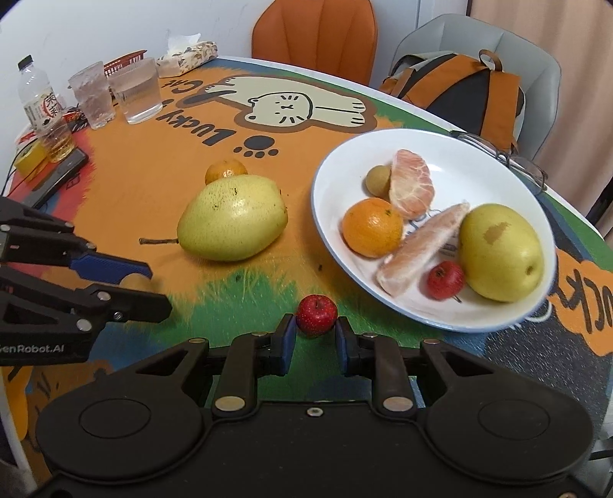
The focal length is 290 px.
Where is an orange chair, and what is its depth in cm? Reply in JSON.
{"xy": [314, 34], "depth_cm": 84.2}
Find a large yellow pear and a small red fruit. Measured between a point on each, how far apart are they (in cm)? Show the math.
Large yellow pear: at (233, 218), depth ≈ 17.8 cm
Small red fruit: at (317, 315), depth ≈ 14.2 cm
Offset in the image plane ≈ 7.6 cm
Depth offset = 17.8 - 14.2 = 3.6 cm
Straight-line distance = √(offset in the image plane² + depth offset²) = √(7.6² + 3.6²) = 8.4 cm
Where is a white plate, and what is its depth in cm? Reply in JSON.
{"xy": [479, 161], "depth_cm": 23.8}
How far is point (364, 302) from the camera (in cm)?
19.4
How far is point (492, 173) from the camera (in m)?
0.231
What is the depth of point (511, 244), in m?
0.141
